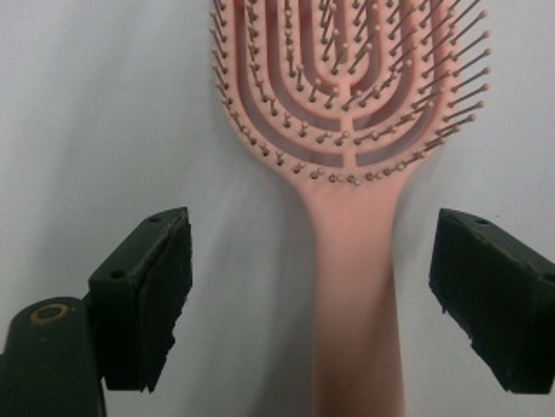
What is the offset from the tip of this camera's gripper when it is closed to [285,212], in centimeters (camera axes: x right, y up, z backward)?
(-0.8, 0.5, -0.9)

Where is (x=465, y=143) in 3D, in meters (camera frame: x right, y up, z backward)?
(0.059, 0.021, -0.118)

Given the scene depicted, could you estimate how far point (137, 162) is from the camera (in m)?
0.124

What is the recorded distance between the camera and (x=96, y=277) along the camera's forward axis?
0.064 meters

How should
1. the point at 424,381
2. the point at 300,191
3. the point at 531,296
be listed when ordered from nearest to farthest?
the point at 531,296 < the point at 300,191 < the point at 424,381

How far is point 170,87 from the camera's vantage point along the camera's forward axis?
0.123 m

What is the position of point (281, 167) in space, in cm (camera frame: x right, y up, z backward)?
(0.1, 1.1, -10.2)

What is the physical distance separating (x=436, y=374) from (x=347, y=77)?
97mm

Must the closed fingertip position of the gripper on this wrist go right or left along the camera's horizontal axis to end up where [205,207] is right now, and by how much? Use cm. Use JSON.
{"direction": "left", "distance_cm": 3.4}

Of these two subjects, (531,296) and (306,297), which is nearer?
(531,296)

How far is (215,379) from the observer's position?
0.125 metres

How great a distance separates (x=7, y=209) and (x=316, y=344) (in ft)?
0.366

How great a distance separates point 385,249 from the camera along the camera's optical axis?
0.326 ft

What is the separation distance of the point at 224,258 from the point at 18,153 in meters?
0.078

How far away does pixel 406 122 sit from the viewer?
0.336ft

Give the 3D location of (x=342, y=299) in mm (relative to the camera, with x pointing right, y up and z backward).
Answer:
(17, -24, -97)

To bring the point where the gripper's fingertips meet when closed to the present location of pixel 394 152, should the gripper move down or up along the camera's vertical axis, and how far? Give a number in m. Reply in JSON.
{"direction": "up", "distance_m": 0.022}

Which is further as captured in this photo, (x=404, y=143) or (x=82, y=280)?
(x=82, y=280)

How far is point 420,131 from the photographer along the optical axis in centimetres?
10.3

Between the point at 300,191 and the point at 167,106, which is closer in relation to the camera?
the point at 300,191

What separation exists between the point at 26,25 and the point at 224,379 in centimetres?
13.5

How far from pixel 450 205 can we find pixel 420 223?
1.1 centimetres

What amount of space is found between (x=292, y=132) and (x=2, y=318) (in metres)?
0.117

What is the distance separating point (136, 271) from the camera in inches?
2.59

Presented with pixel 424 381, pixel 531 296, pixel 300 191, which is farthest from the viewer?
pixel 424 381

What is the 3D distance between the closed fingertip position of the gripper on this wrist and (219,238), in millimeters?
32

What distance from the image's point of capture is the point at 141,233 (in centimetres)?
8.1
